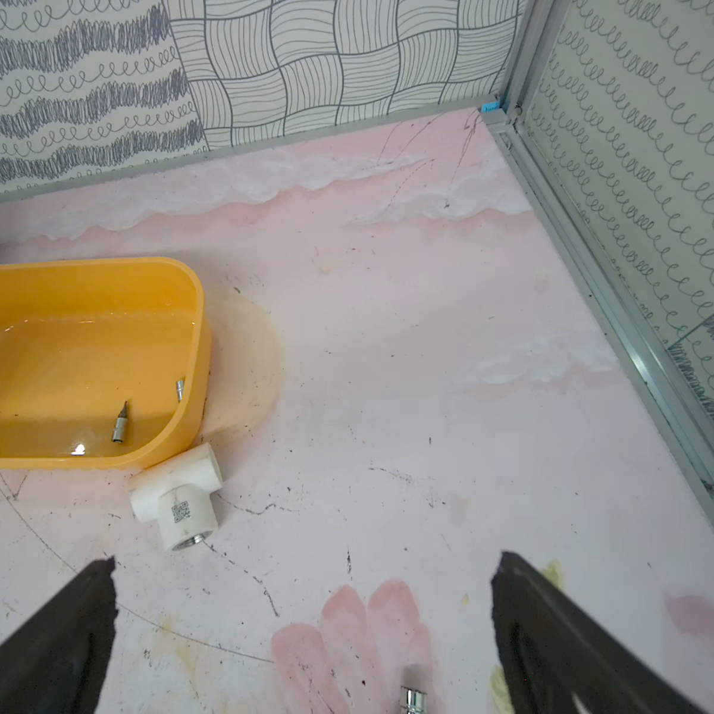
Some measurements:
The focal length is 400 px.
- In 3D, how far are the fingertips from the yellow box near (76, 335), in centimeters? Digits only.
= 36.6
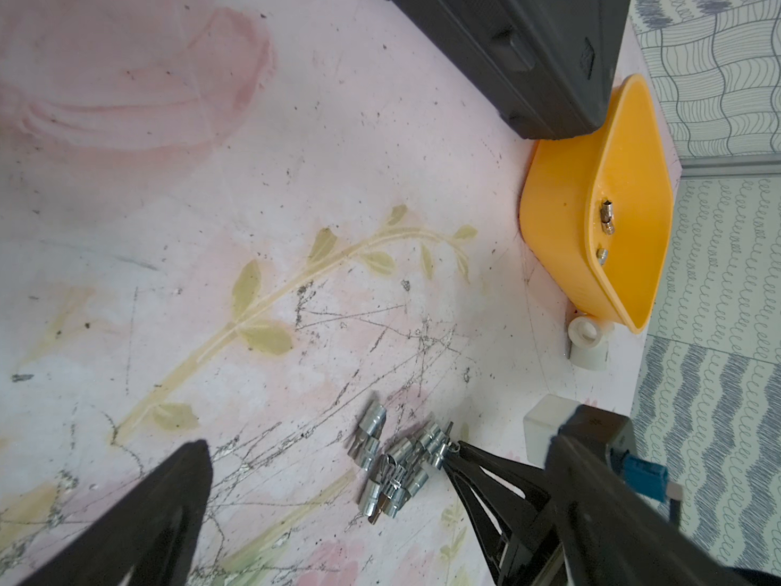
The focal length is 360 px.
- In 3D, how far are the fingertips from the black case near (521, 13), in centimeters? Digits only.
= 20.4
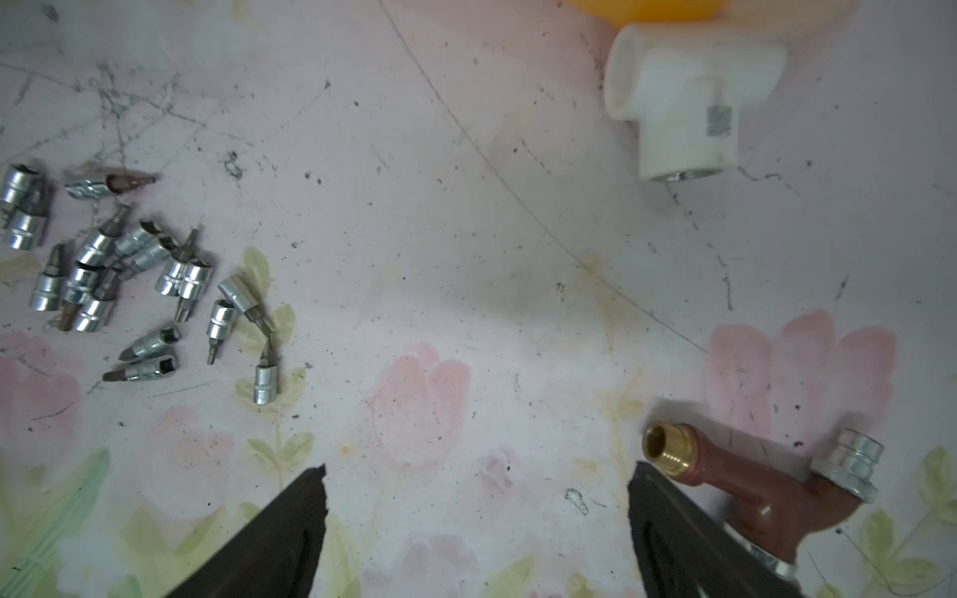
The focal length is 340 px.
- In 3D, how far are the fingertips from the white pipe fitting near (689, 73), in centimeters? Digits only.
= 15.7
